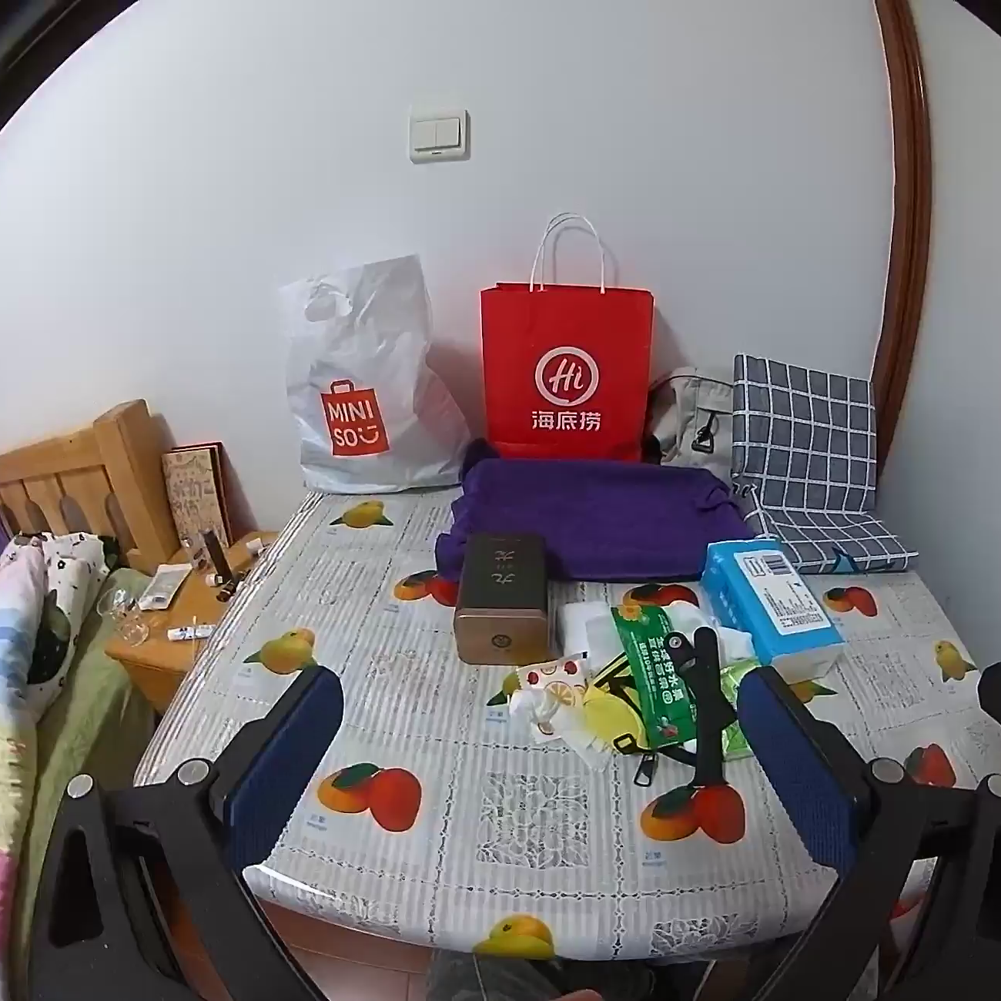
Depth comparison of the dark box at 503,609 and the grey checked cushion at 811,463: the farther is the grey checked cushion.
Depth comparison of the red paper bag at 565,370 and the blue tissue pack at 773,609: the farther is the red paper bag.
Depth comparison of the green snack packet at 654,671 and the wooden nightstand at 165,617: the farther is the wooden nightstand.
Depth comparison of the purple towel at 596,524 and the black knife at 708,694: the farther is the purple towel.
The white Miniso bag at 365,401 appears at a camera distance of 54.0 cm.
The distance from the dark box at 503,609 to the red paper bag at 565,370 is 36.4 cm.
